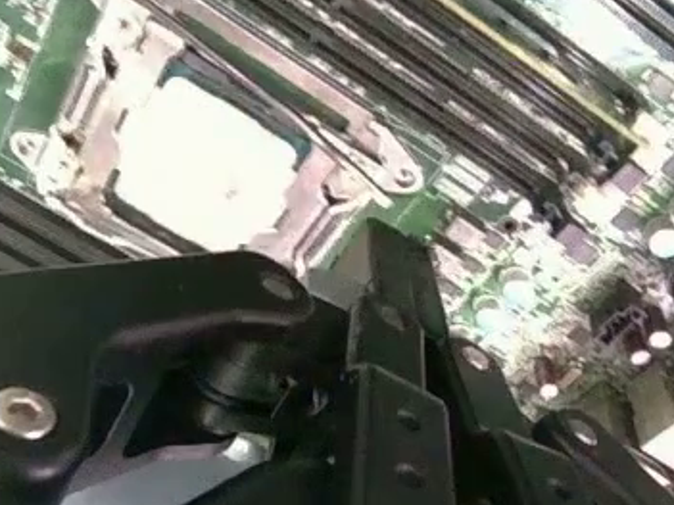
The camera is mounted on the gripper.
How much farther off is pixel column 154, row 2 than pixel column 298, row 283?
0.080 meters

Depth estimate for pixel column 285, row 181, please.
0.211 meters

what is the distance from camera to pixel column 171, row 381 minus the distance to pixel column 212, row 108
-0.096 meters

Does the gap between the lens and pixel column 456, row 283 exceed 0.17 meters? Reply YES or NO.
YES

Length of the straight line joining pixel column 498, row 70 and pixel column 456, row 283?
0.065 meters

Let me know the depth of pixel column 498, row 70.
0.192 meters

